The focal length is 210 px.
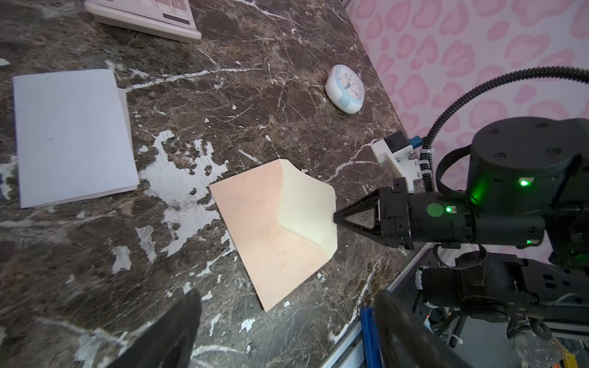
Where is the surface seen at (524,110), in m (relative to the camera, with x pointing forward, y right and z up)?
(0.472, 0.544, 0.156)

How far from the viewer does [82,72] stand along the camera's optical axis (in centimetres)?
21.7

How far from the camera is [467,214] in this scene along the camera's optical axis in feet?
0.70

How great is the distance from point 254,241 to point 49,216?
0.20 meters

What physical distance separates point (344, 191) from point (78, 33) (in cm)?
42.5

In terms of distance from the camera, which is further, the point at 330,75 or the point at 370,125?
the point at 370,125

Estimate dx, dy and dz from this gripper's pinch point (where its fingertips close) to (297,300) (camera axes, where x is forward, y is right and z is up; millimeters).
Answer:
(181, 15, -94)

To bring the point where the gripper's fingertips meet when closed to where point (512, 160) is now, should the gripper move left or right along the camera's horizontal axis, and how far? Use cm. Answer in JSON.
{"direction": "right", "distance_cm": 17.6}

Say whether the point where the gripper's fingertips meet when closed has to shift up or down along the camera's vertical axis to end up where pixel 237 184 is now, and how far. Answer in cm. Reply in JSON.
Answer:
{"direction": "up", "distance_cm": 4.9}

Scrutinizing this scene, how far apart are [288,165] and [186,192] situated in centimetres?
15.6

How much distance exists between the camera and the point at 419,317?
0.37 meters

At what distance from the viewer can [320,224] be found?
0.33 meters

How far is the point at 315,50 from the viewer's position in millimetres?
494

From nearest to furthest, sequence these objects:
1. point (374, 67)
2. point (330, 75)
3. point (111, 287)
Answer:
point (111, 287), point (330, 75), point (374, 67)

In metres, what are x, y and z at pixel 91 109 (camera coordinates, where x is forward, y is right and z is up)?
(0.214, -0.203, 0.072)

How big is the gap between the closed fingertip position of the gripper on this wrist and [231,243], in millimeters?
175

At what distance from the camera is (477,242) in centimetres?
21.7

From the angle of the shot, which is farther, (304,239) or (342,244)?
(342,244)

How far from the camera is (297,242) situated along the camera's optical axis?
11.77 inches

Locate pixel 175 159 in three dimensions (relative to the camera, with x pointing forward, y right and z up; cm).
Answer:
(25.3, -13.6, 2.8)

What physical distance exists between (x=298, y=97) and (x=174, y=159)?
258mm

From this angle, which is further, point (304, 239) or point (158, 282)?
point (304, 239)

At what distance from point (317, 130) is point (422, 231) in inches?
9.63

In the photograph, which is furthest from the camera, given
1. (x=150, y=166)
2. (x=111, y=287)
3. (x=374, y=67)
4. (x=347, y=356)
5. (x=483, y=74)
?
(x=374, y=67)

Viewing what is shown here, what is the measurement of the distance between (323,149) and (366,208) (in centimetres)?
15.1

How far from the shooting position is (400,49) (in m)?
0.62

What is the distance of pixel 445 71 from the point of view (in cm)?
55.7
